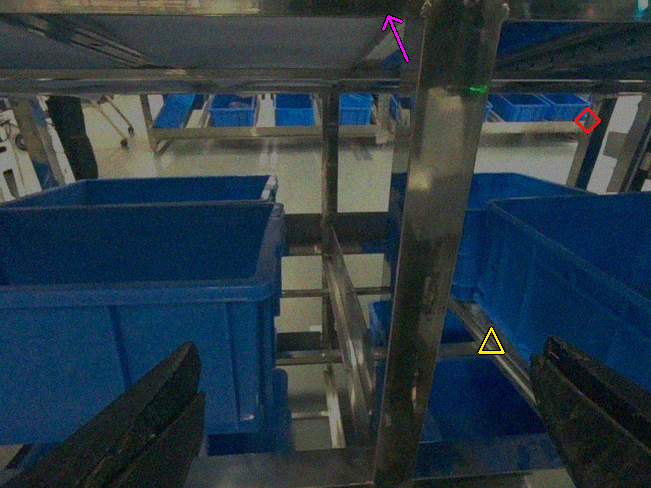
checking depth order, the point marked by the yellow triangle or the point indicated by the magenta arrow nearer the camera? point indicated by the magenta arrow
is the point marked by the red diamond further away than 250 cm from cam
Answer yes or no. no
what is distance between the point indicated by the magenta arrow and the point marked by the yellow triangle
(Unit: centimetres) 49.7
